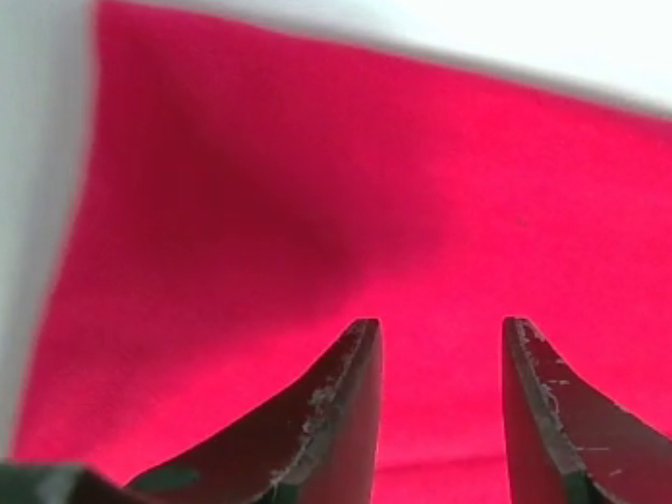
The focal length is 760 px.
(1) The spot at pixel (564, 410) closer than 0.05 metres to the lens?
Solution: nope
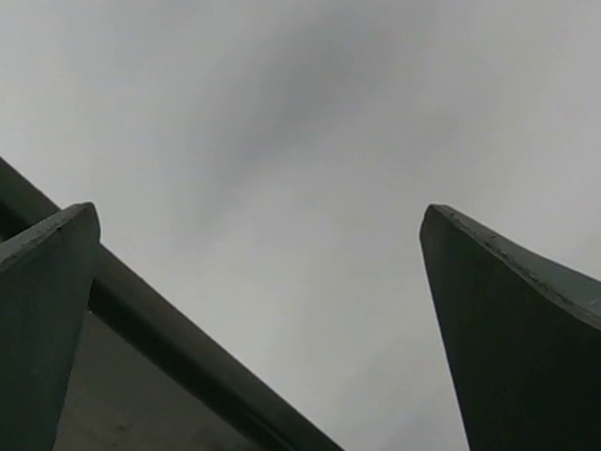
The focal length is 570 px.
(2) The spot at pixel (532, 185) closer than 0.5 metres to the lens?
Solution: yep
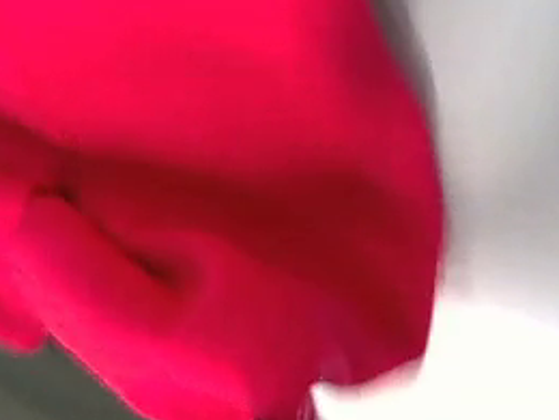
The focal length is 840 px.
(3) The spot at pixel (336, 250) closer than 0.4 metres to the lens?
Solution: yep
